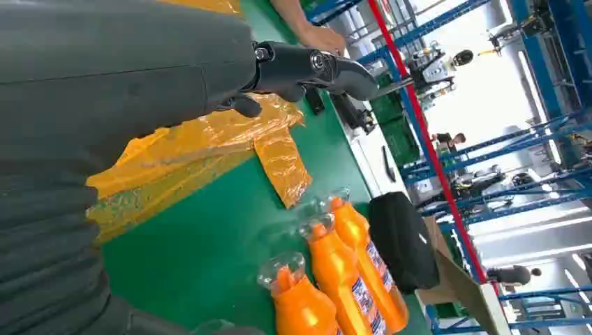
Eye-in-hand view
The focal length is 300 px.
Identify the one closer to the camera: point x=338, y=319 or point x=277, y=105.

point x=338, y=319

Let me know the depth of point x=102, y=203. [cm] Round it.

about 24 centimeters

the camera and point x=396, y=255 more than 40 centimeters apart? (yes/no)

yes

